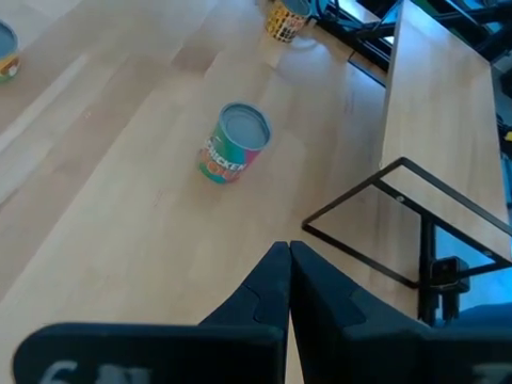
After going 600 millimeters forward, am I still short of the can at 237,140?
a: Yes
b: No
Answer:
b
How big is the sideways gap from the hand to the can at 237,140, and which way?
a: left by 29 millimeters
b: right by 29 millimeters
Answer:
a
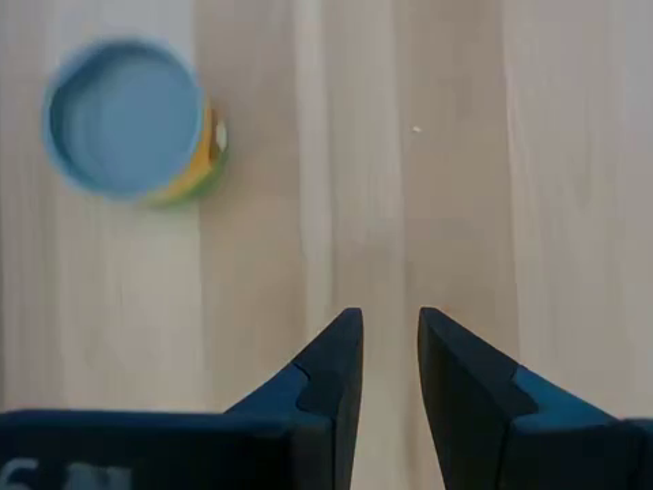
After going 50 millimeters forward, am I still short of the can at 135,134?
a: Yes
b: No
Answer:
a
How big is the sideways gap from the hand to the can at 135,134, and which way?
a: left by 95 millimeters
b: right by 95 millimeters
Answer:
a
